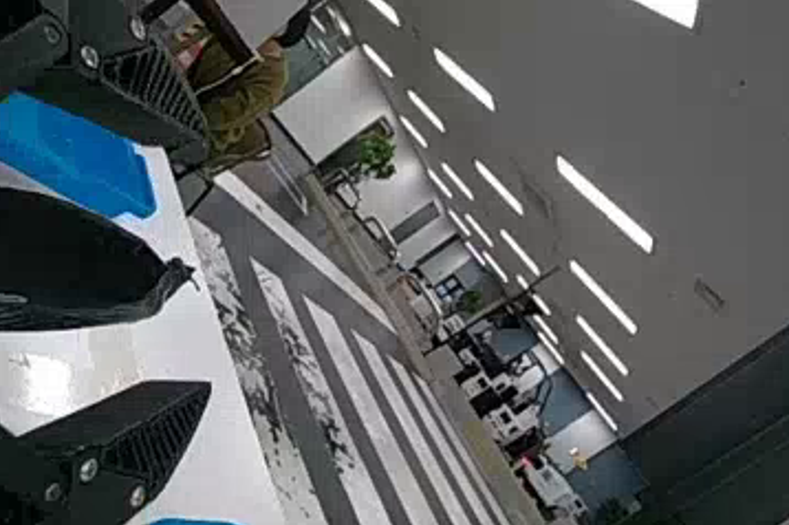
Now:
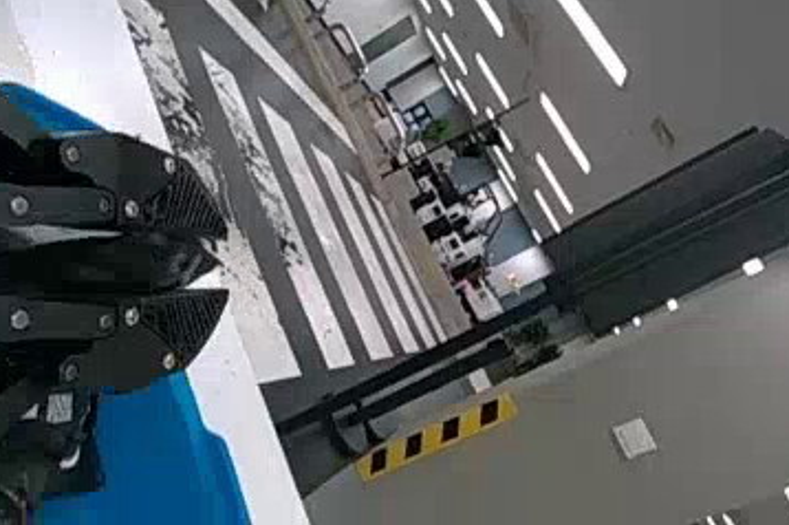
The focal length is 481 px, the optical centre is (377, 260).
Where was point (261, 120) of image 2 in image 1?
[305, 315]
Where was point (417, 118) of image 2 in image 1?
[450, 290]
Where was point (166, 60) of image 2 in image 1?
[222, 275]
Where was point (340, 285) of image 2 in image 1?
[393, 483]
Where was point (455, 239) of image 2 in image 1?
[505, 412]
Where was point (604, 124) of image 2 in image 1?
[642, 286]
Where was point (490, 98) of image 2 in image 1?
[519, 266]
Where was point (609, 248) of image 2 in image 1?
[700, 451]
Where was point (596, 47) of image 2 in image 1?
[616, 219]
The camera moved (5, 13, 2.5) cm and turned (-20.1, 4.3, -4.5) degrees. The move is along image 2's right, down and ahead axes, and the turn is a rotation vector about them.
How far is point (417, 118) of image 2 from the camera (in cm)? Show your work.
In image 1: (450, 290)
Lens distortion: small
Corrected for the turn = (450, 290) rotated by (20.1, -4.3, 4.5) degrees = (419, 122)
Disparity in y = 122 − 118 = 4 px, too small to triangulate
Depth ≈ 757.7 cm
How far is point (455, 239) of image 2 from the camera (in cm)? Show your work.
In image 1: (505, 412)
Lens distortion: small
Corrected for the turn = (505, 412) rotated by (20.1, -4.3, 4.5) degrees = (457, 245)
Disparity in y = 245 − 239 = 6 px, too small to triangulate
Depth ≈ 828.1 cm
